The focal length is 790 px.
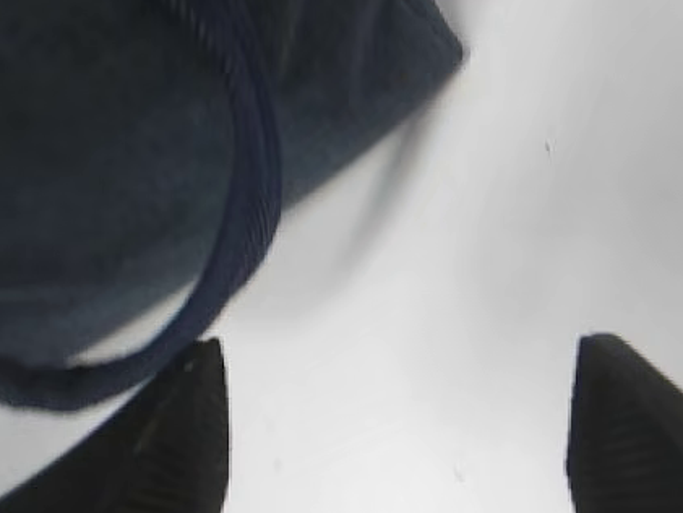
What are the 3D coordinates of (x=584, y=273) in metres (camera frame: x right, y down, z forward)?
(0.095, 0.007, 0.305)

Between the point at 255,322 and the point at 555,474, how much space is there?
0.134 meters

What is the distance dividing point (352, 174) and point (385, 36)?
0.246 feet

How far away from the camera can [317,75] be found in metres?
0.255

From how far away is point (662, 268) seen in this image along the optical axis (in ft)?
0.975

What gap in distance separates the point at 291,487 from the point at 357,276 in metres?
0.087

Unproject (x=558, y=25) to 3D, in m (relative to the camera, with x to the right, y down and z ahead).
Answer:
(0.091, -0.097, 0.326)

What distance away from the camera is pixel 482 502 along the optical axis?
0.987 ft

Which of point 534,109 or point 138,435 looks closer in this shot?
point 138,435

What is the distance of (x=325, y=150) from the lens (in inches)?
11.67

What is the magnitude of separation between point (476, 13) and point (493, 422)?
17.1cm

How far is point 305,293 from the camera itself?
33.5 centimetres

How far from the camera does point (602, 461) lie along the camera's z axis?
10.3cm

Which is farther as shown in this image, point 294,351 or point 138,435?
point 294,351

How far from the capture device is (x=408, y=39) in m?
0.290

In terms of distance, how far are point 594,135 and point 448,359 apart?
10.8cm

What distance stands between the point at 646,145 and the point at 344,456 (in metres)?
0.172

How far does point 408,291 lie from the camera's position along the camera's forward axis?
32.3cm

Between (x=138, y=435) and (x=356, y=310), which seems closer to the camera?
(x=138, y=435)

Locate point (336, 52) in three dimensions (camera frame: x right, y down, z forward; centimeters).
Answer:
(-0.2, -6.6, 25.6)

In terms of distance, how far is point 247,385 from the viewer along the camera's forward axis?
13.15 inches
